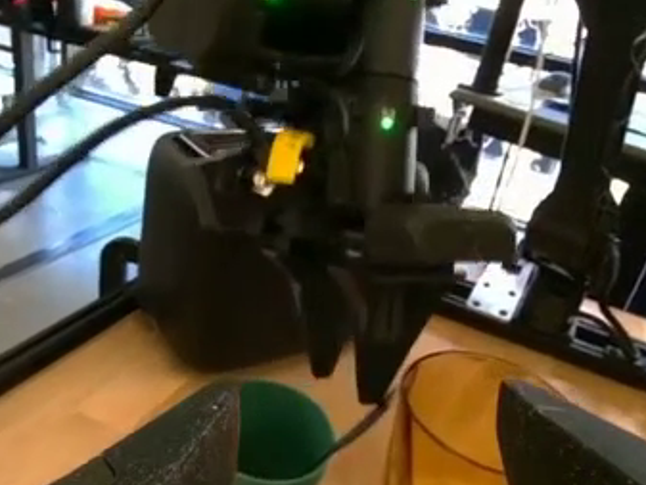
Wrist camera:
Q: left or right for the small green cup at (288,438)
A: left
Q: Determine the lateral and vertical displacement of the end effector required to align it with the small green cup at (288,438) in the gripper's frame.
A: left 0.9in, down 6.1in
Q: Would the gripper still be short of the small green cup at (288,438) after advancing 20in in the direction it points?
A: no
